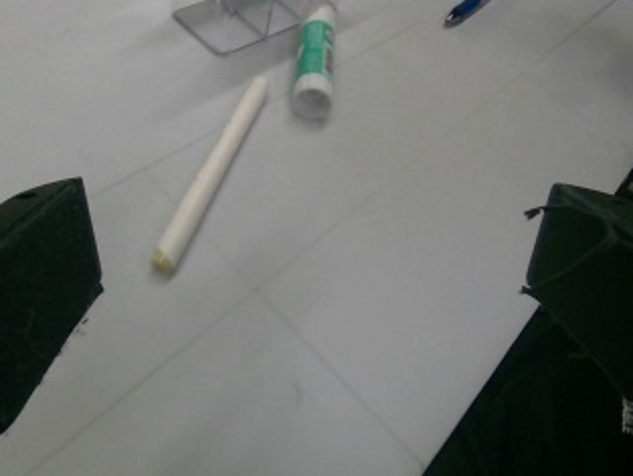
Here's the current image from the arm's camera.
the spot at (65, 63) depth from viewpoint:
25.8 centimeters
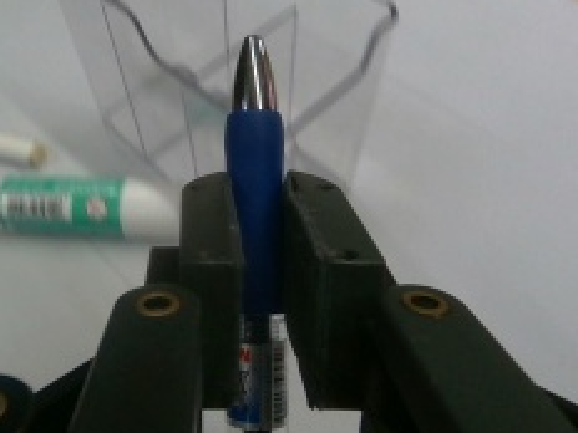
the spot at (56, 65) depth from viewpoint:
30.0 centimeters
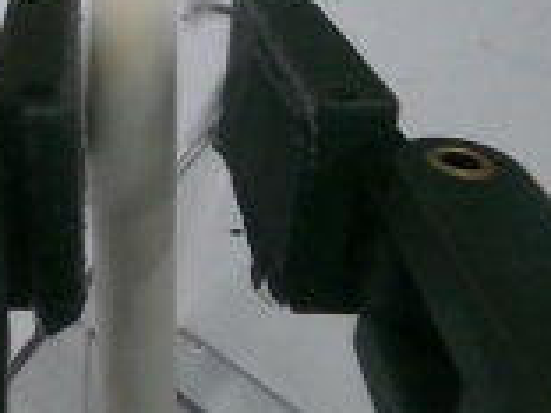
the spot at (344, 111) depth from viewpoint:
8.2 centimeters
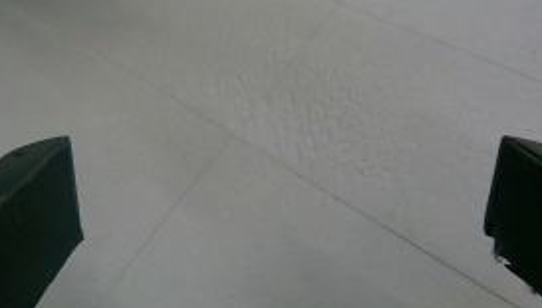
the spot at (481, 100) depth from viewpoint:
19.4 centimeters
